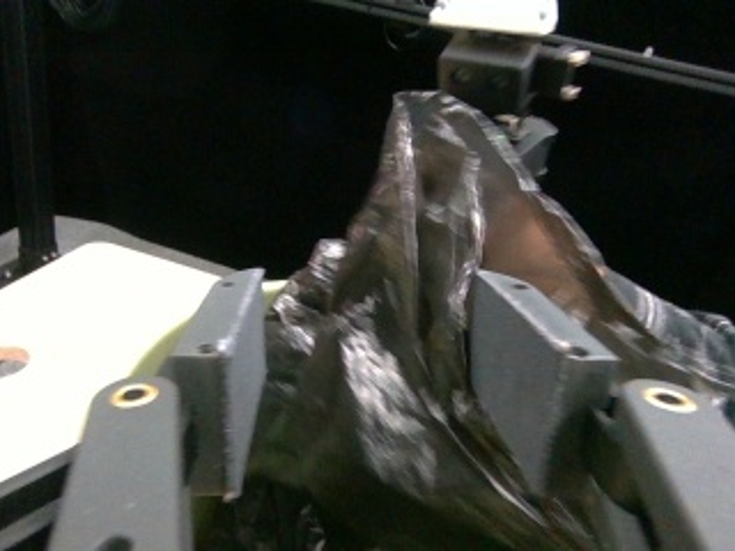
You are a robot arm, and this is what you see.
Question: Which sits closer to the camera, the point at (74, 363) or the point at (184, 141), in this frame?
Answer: the point at (74, 363)

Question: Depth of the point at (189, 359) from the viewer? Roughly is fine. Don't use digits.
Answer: seven centimetres

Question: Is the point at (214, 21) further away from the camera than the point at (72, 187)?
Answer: no

